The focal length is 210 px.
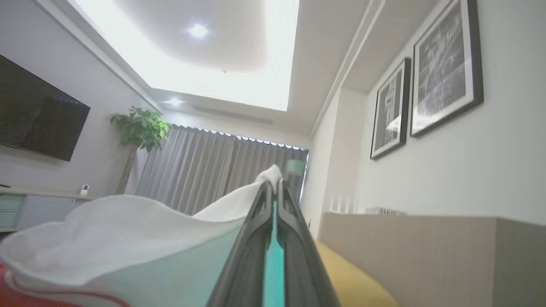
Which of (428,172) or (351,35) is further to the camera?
(351,35)

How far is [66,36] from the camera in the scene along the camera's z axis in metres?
2.197

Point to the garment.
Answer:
(128, 239)

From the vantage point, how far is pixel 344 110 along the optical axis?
209.3cm

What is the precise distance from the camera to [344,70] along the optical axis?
2.039 meters

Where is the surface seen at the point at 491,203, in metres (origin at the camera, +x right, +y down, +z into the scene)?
(0.708, 0.107, 0.651)

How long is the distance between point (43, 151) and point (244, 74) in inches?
94.65

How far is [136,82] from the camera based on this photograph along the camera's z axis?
3.304 meters

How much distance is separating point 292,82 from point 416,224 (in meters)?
2.384

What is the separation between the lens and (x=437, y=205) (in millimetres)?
895

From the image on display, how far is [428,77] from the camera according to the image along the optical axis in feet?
3.518

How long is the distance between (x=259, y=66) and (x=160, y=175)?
277.4cm

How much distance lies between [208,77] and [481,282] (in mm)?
3320

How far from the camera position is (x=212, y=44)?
2360 millimetres

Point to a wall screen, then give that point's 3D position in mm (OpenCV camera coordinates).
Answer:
(38, 114), at (-2390, -570, 2013)

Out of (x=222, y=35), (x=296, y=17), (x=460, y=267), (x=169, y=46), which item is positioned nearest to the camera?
(x=460, y=267)

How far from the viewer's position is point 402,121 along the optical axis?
127.2 cm

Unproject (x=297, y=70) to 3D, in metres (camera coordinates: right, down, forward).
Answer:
(0.273, -1.156, 2.399)
